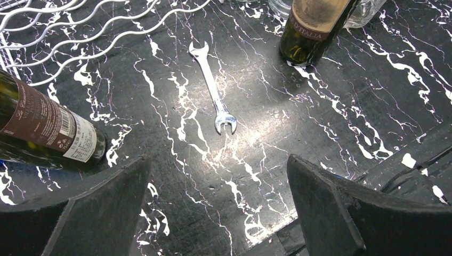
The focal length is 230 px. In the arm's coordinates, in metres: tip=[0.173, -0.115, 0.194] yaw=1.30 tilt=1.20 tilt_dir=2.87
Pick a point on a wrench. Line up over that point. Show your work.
Wrench: pixel (225, 118)
Going straight down, the gripper lands at: (219, 184)
Gap right in the picture ≈ 0.008 m
Gap up in the picture ≈ 0.096 m
Picture right, in the arm's axes = (cos(yaw), sin(yaw)) = (cos(1.30), sin(1.30)) = (0.267, 0.964)
Picture up, in the arm's axes = (-sin(yaw), cos(yaw)) = (-0.964, 0.267)
Move = gap right * picture right + gap up * picture up = 0.008 * (0.267, 0.964) + 0.096 * (-0.964, 0.267) = (-0.090, 0.033) m
Target = tip + move = (0.173, -0.115) + (-0.090, 0.033) = (0.083, -0.082) m
Distance to move = sqrt((-0.090)^2 + 0.033^2) = 0.096 m
Lined up to begin with (within 0.02 m)? 0.096 >= 0.02, so no
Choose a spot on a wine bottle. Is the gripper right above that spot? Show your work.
Wine bottle: pixel (50, 140)
Going straight down, the gripper lands at: (219, 184)
Gap right in the picture ≈ -0.174 m
Gap up in the picture ≈ 0.033 m
Picture right, in the arm's axes = (cos(yaw), sin(yaw)) = (cos(1.30), sin(1.30)) = (0.267, 0.964)
Picture up, in the arm's axes = (-sin(yaw), cos(yaw)) = (-0.964, 0.267)
Move = gap right * picture right + gap up * picture up = -0.174 * (0.267, 0.964) + 0.033 * (-0.964, 0.267) = (-0.078, -0.159) m
Target = tip + move = (0.173, -0.115) + (-0.078, -0.159) = (0.095, -0.274) m
Distance to move = sqrt((-0.078)^2 + (-0.159)^2) = 0.177 m
Lined up (within 0.02 m)? 0.177 >= 0.02, so no
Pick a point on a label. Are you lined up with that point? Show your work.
Label: pixel (42, 124)
Going straight down, the gripper lands at: (219, 184)
Gap right in the picture ≈ -0.171 m
Gap up in the picture ≈ 0.044 m
Picture right, in the arm's axes = (cos(yaw), sin(yaw)) = (cos(1.30), sin(1.30)) = (0.267, 0.964)
Picture up, in the arm's axes = (-sin(yaw), cos(yaw)) = (-0.964, 0.267)
Move = gap right * picture right + gap up * picture up = -0.171 * (0.267, 0.964) + 0.044 * (-0.964, 0.267) = (-0.088, -0.153) m
Target = tip + move = (0.173, -0.115) + (-0.088, -0.153) = (0.085, -0.268) m
Distance to move = sqrt((-0.088)^2 + (-0.153)^2) = 0.177 m
Lined up (within 0.02 m)? 0.177 >= 0.02, so no
